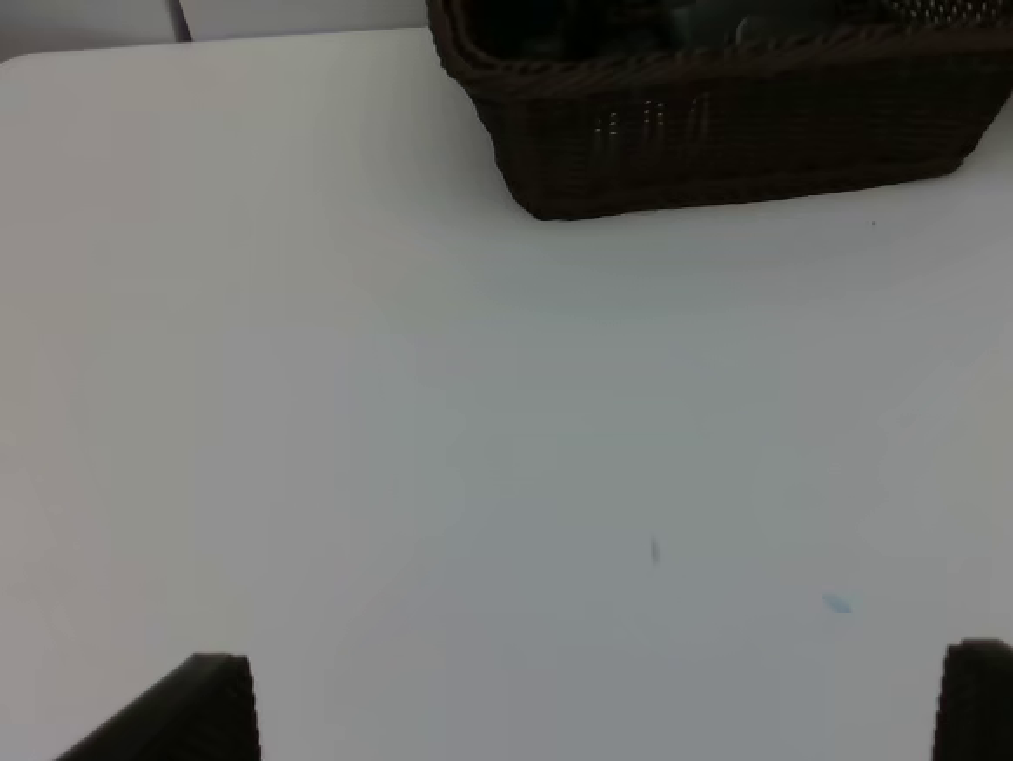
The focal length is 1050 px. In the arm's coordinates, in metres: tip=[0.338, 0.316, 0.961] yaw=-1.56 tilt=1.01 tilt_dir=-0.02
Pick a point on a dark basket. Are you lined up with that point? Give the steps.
Dark basket: at (749, 114)
Where the gripper would land, going straight down: below the image
Error right in the image ≈ 0.094 m
Error up in the image ≈ 0.347 m
Image right, in the arm's axes = (cos(yaw), sin(yaw)) = (cos(-1.56), sin(-1.56)) = (0.011, -1.000)
Image up, in the arm's axes = (-sin(yaw), cos(yaw)) = (1.000, 0.011)
Move = error right · image right + error up · image up = 0.094 · (0.011, -1.000) + 0.347 · (1.000, 0.011) = (0.348, -0.090) m
Goal = tip + move = (0.338, 0.316) + (0.348, -0.090) = (0.686, 0.226) m
Length of the move = √(0.348² + (-0.090)²) = 0.359 m
Lined up (within 0.02 m)? 0.359 ≥ 0.02, so no
